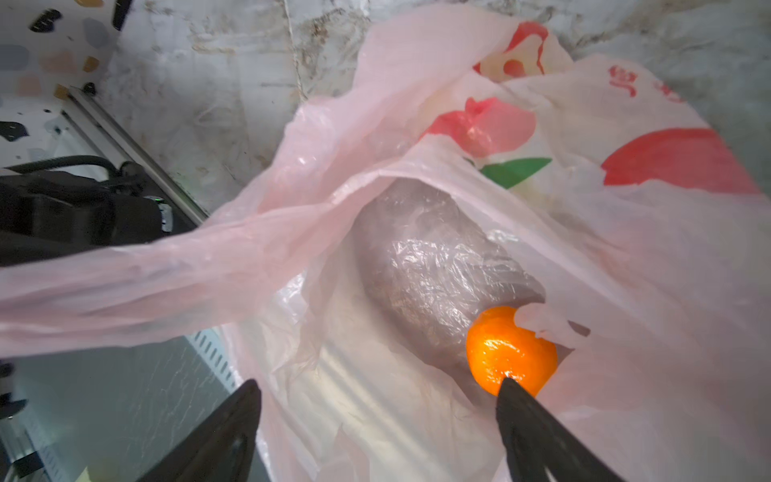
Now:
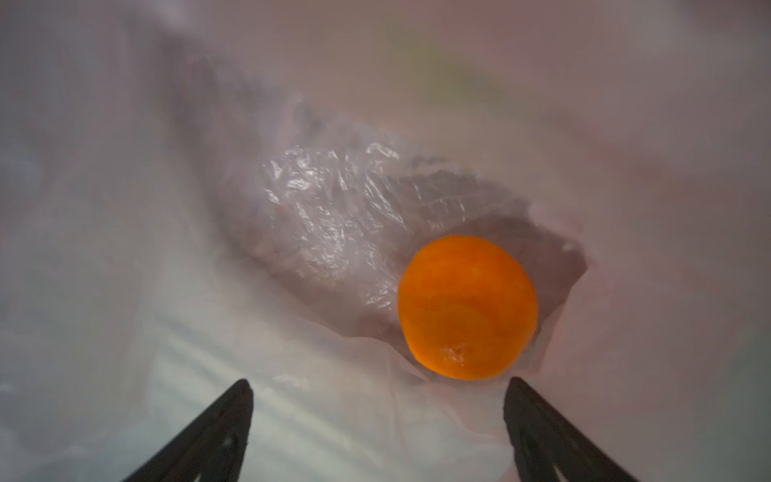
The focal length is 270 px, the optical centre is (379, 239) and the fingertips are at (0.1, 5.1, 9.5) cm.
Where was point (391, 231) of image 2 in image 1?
[465, 297]
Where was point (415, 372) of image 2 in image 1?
[470, 400]
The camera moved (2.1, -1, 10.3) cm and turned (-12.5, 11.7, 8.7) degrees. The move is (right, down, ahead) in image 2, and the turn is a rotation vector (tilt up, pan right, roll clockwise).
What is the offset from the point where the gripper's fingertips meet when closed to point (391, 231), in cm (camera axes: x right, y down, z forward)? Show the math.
Match in image 1: (465, 297)
Lens distortion: small
With the camera's turn undone = (465, 297) rotated by (12.5, -11.7, -8.7) degrees = (409, 227)
Parallax in x = 409 - 391 = 18 px
Pixels from centre = 409 - 379 = 30 px
Depth = (focal length * move right - pixels from centre * move ahead) / parallax = (270 * 2.1 - 30 * 10.3) / 18 = (567 - 309) / 18 = 258 / 18 = 14.3 cm
Right of the camera = (x - centre x) * depth / focal length = (391 - 379) * 14.3 / 270 = 0.6 cm
Down from the camera = (y - centre y) * depth / focal length = (231 - 239) * 14.3 / 270 = -0.4 cm
Offset = (right, down, depth) - fingertips = (0.6, -0.4, 14.3) - (0.1, 5.1, 9.5) = (0.5, -5.5, 4.8) cm
Between the fingers? no
